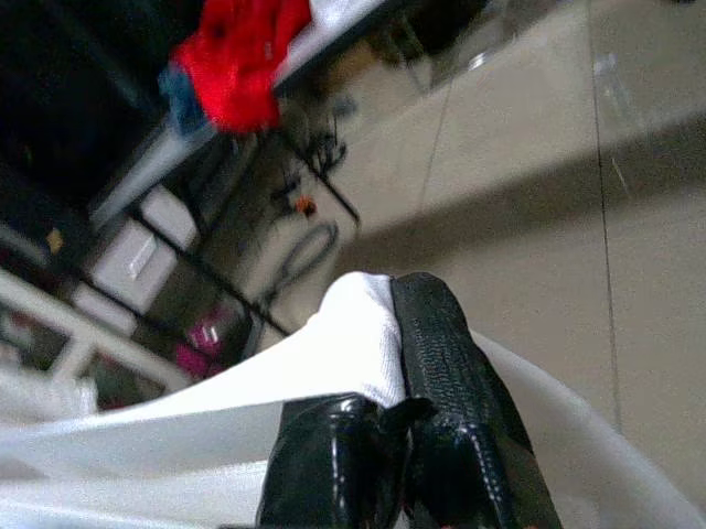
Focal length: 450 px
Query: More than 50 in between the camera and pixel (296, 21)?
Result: No.
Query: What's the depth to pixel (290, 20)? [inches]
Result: 26.7 in.
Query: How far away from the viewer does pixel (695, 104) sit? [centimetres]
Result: 97.8 cm.
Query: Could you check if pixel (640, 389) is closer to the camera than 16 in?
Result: No.
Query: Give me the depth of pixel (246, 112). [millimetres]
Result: 653 mm.
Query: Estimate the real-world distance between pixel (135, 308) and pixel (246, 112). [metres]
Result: 0.587 m.
